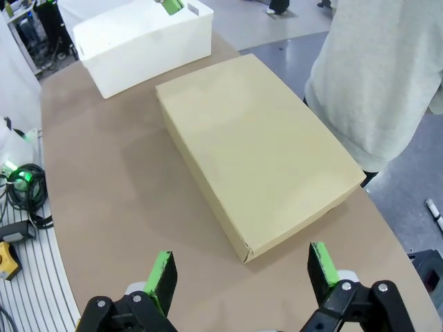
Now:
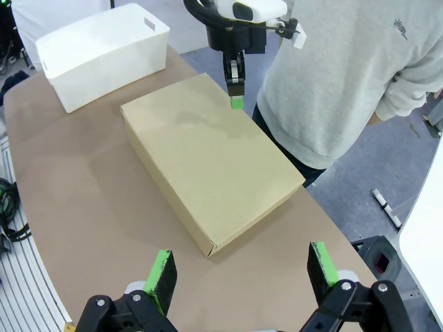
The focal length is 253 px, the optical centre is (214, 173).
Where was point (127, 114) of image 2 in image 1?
[162, 95]
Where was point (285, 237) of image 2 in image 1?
[337, 246]
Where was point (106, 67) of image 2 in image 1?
[145, 50]
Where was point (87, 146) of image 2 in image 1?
[122, 133]
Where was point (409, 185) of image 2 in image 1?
out of view
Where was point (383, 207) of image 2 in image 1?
[435, 219]
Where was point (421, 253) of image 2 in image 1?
out of view
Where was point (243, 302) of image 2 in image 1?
[280, 320]
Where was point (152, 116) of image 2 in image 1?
[189, 97]
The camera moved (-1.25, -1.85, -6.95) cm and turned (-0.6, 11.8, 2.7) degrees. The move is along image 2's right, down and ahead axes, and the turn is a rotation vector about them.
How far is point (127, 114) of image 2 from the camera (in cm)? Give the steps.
In image 1: (162, 95)
Lens distortion: too large to triangulate
Estimated depth ≈ 45.6 cm
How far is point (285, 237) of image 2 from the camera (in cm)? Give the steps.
In image 1: (337, 246)
Lens distortion: too large to triangulate
Estimated depth ≈ 47.5 cm
